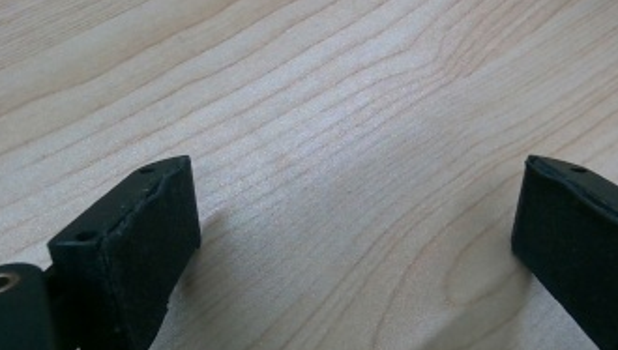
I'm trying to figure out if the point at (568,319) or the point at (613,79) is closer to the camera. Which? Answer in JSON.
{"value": "point at (568,319)"}

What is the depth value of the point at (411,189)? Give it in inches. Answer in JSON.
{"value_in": 4.2}

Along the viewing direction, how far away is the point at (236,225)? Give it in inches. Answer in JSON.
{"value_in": 4.1}

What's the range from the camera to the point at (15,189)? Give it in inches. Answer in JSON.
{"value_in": 4.3}

